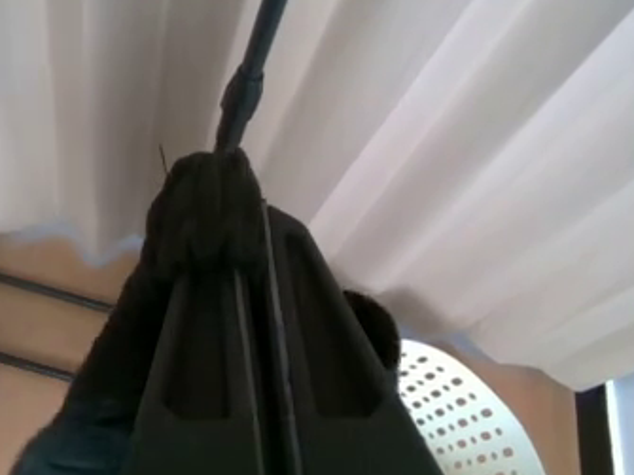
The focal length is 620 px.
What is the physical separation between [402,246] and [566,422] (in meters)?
0.70

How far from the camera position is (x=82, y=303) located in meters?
1.24

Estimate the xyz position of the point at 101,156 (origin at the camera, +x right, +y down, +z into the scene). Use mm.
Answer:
(-355, -136, 980)

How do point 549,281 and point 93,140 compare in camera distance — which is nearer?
point 93,140

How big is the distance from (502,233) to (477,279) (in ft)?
0.51

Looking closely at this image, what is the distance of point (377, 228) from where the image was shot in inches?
43.69

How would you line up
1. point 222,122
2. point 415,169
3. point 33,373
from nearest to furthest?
point 222,122 < point 415,169 < point 33,373

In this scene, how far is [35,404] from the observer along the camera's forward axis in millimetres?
1111

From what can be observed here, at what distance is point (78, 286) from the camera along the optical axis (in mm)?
1261

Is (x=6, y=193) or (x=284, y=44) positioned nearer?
(x=284, y=44)

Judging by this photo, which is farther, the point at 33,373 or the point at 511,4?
the point at 33,373

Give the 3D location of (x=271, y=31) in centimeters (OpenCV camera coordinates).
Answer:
(-3.7, -16.3, 49.5)

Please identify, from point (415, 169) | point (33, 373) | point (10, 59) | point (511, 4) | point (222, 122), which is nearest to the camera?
point (222, 122)

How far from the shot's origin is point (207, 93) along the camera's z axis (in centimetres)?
84.7

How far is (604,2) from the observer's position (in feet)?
2.25

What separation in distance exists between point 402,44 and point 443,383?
62.4 cm

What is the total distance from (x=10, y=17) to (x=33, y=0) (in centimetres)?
4.0

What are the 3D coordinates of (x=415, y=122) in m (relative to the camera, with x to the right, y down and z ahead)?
(0.129, -0.156, 0.879)

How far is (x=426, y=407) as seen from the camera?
119.1 cm

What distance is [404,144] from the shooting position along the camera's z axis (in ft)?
3.05

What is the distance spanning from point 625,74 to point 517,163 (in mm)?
173

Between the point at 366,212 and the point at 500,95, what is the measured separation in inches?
13.58

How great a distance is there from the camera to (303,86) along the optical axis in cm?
89.9
